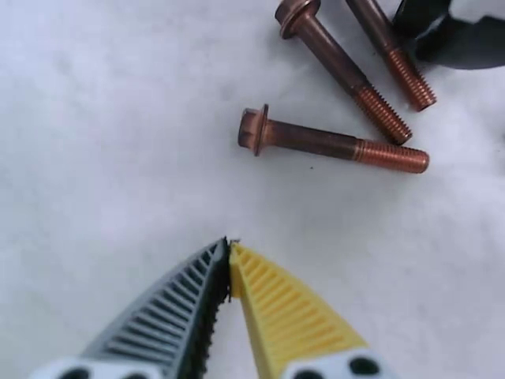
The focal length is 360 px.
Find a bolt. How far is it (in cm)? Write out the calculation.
Location: (331, 146)
Opposite edges: (241, 124), (400, 171)
Apparent size = sqrt((400 - 241)^2 + (171 - 124)^2) = 166 px
Real size ≈ 6.5 cm
Depth = focal length * real size / apparent size = 360 * 6.5 / 166 = 14.1 cm
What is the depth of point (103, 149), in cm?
15.3
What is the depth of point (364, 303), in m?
0.138
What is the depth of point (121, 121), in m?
0.155
